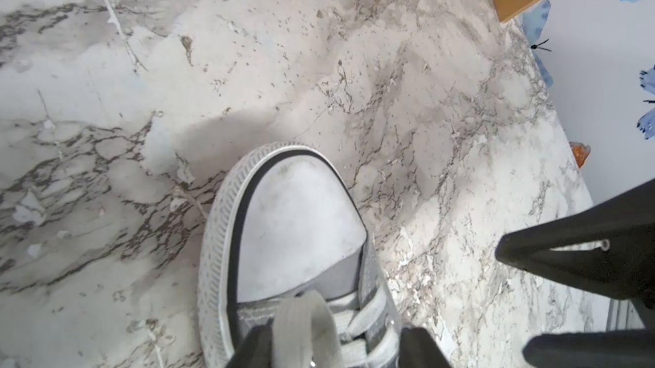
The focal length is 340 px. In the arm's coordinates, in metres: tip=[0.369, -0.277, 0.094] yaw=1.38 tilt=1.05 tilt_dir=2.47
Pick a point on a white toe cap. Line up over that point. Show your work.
White toe cap: pixel (294, 219)
Where the gripper would land: (227, 329)
Offset right in the picture ≈ 0.006 m
Offset up in the picture ≈ 0.040 m
Picture right, in the arm's axes = (cos(yaw), sin(yaw)) = (cos(1.38), sin(1.38)) = (0.190, 0.982)
Picture up, in the arm's axes = (-sin(yaw), cos(yaw)) = (-0.982, 0.190)
Move = offset right × picture right + offset up × picture up = 0.006 × (0.190, 0.982) + 0.040 × (-0.982, 0.190) = (-0.038, 0.013) m
Target = tip + move = (0.369, -0.277) + (-0.038, 0.013) = (0.331, -0.264) m
Distance to move = √((-0.038)² + 0.013²) = 0.040 m
Lined up already (within 0.02 m)? 0.040 ≥ 0.02, so no
